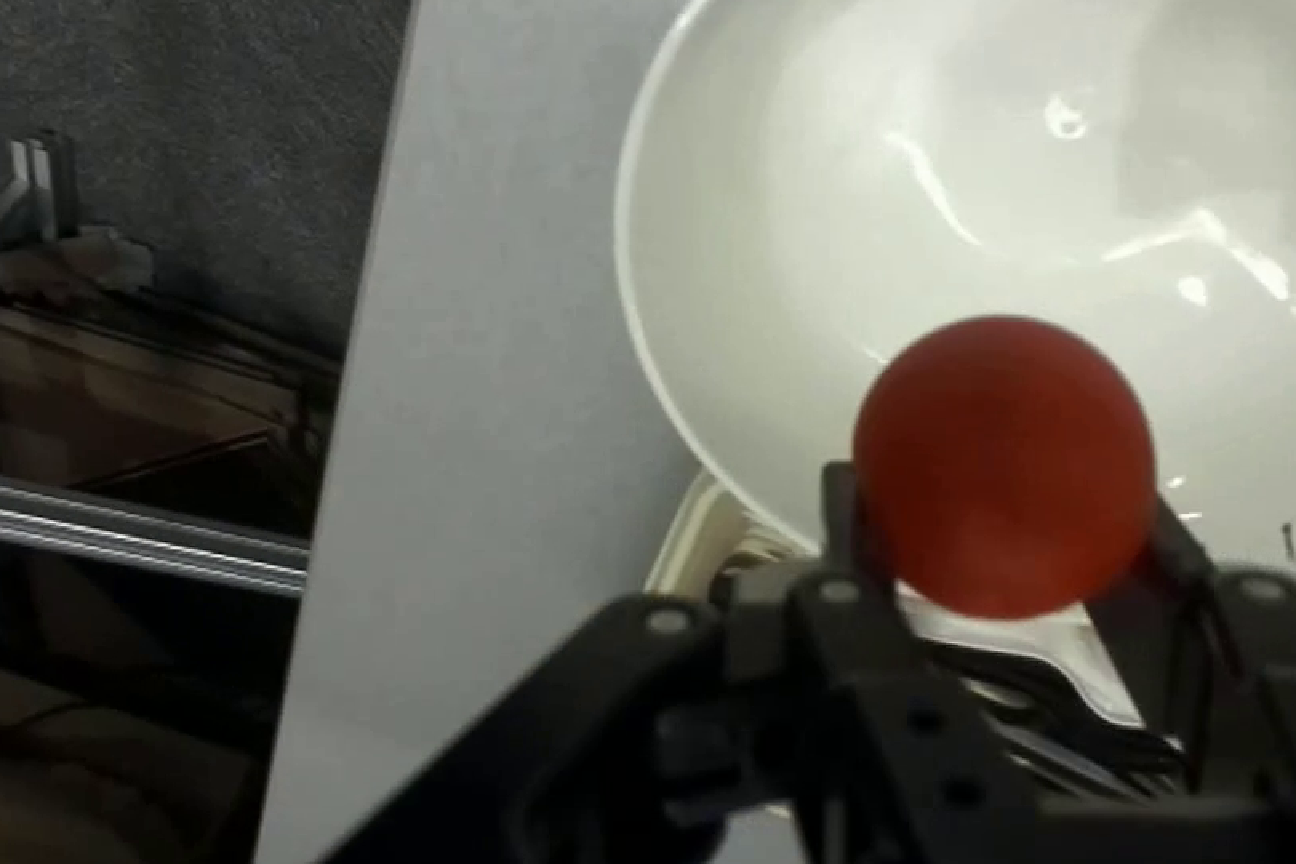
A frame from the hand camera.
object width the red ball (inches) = 1.5
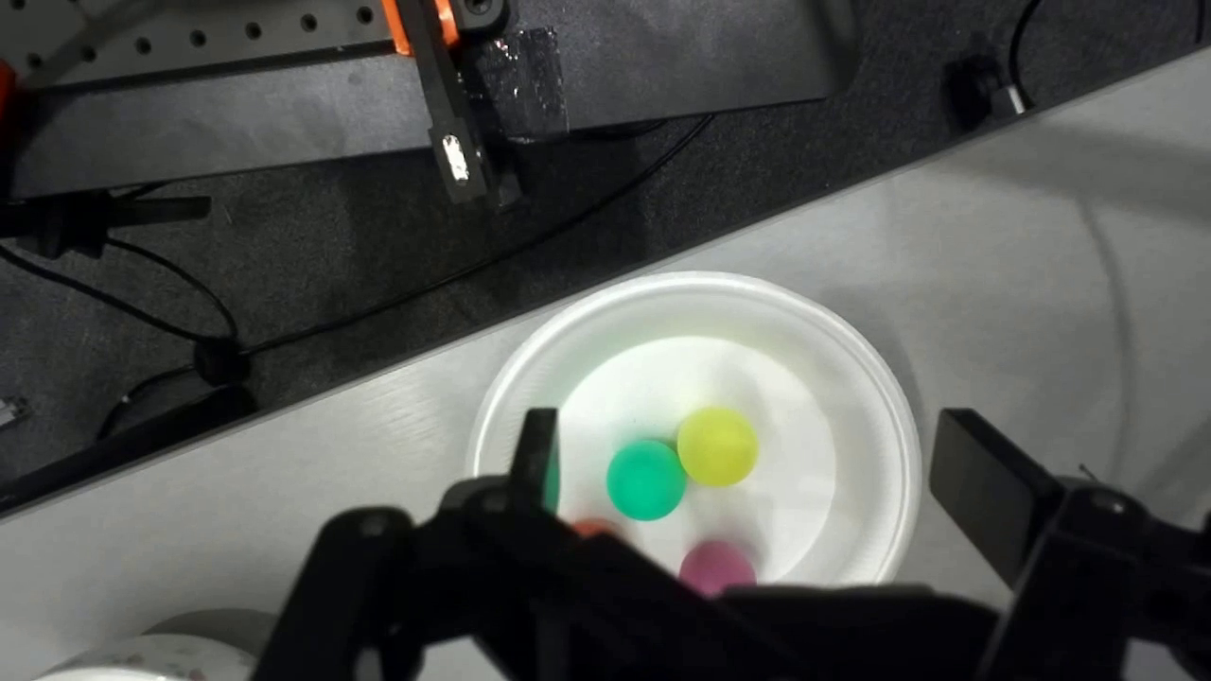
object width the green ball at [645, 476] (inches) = 1.5
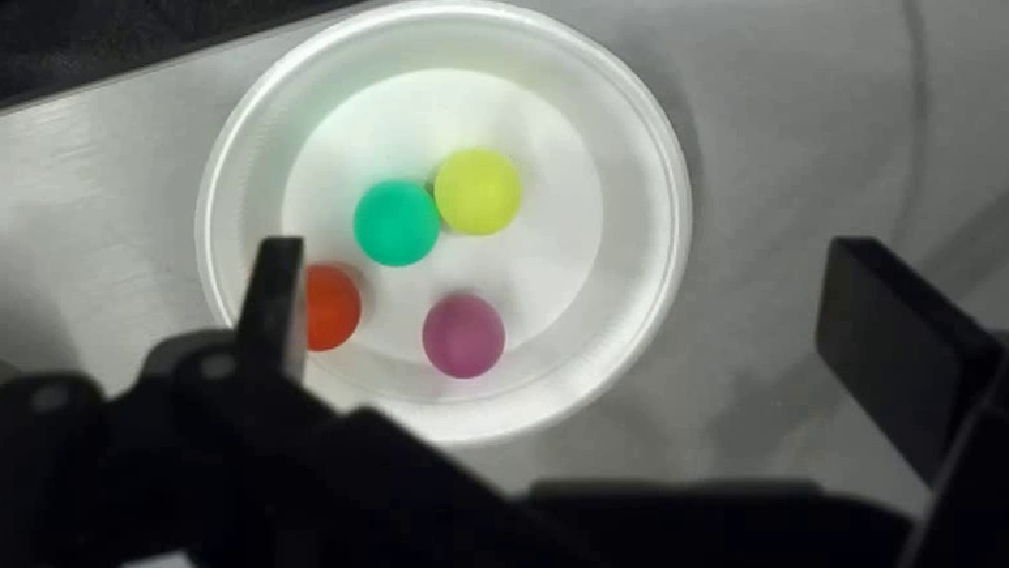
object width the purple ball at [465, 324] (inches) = 1.5
